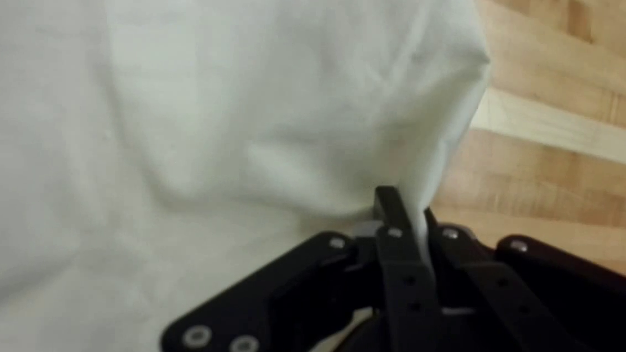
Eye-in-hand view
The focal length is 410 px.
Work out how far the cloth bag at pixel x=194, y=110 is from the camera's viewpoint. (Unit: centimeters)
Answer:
19.1
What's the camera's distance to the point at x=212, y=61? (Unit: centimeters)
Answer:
19.2
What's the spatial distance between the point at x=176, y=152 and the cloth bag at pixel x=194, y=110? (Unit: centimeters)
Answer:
2.1
